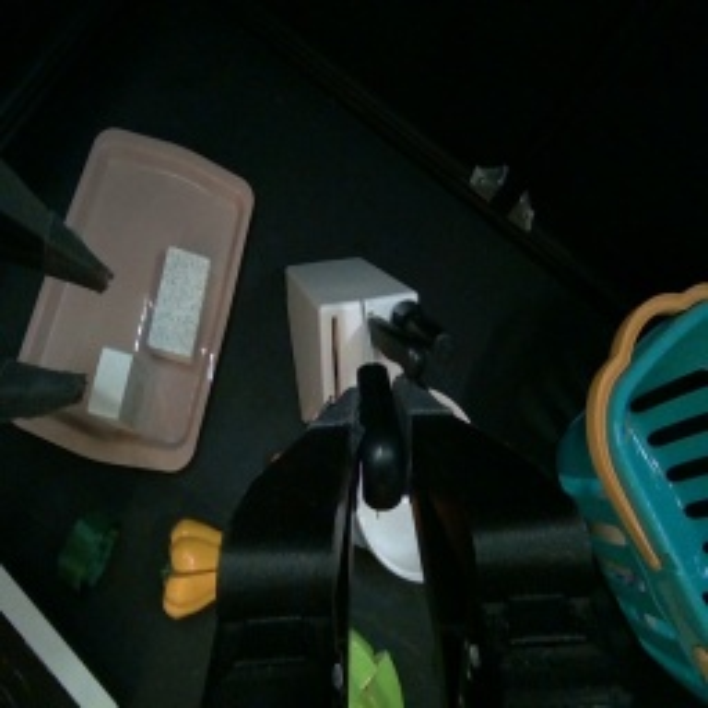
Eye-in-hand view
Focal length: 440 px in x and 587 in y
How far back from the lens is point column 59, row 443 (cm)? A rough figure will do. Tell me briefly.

Looks like 35 cm.

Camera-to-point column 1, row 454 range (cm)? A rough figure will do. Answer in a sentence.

Its depth is about 35 cm.

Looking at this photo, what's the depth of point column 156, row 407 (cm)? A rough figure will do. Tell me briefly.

38 cm.

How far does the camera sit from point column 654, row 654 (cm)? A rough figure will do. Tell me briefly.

41 cm or so.

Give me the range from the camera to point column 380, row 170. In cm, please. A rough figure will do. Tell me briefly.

Depth: 49 cm.

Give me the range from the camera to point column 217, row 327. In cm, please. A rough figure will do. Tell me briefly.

Close to 40 cm.

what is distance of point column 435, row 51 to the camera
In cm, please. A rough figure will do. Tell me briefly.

Depth: 41 cm.

